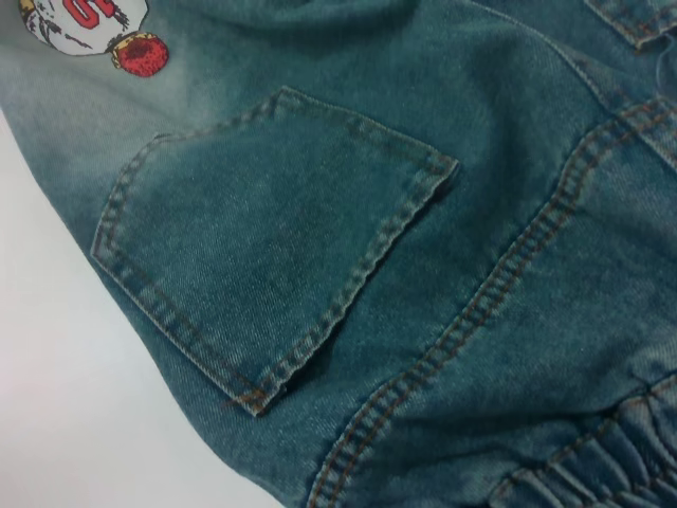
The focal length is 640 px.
distance camera to the spot at pixel (115, 382) = 26.5 cm
the spot at pixel (103, 404) depth value = 26.3 cm
straight-line distance the spot at pixel (85, 382) to the spot at pixel (103, 404) = 1.4 cm
viewer distance to the spot at pixel (44, 285) = 29.4 cm
